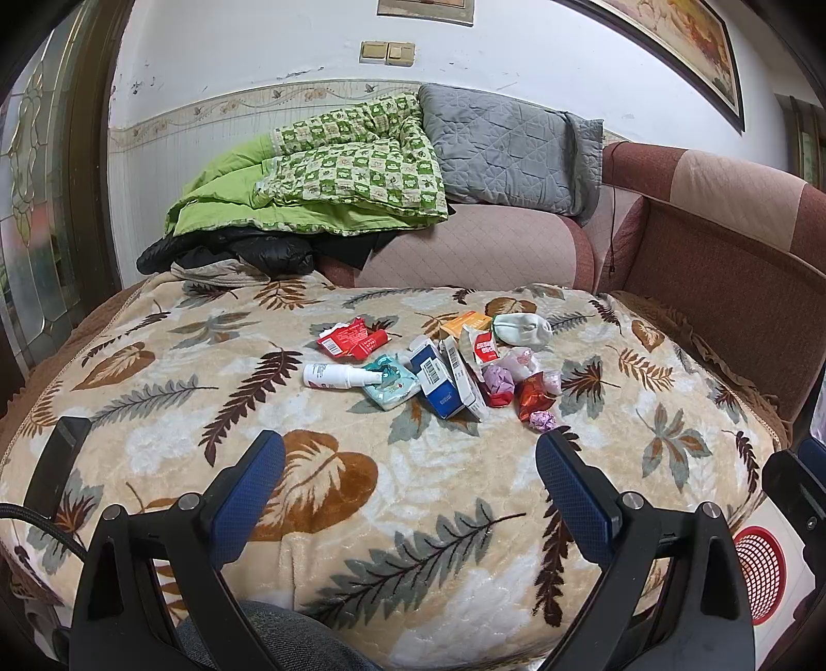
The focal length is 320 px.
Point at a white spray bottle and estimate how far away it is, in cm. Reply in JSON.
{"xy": [335, 375], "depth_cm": 38.1}
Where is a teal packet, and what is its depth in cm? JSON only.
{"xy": [392, 382], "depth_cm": 38.6}
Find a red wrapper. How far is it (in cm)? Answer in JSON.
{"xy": [351, 338], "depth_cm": 48.0}
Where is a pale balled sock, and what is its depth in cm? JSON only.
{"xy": [521, 328], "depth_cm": 51.1}
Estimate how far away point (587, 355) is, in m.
0.511
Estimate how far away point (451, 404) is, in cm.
36.0
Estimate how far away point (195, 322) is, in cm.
49.7
